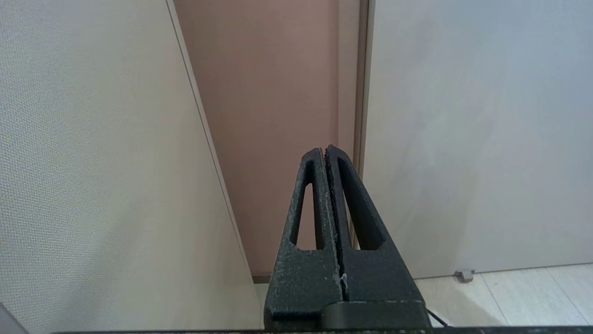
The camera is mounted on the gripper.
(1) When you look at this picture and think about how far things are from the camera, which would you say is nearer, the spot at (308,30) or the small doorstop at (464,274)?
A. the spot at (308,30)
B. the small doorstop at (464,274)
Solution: A. the spot at (308,30)
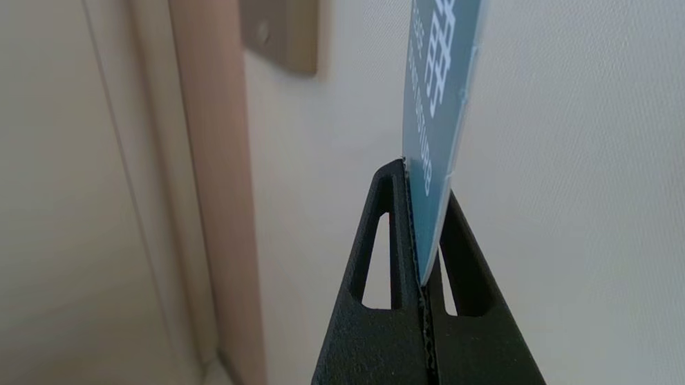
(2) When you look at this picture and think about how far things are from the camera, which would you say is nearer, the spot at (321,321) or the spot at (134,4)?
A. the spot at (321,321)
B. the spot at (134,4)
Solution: A. the spot at (321,321)
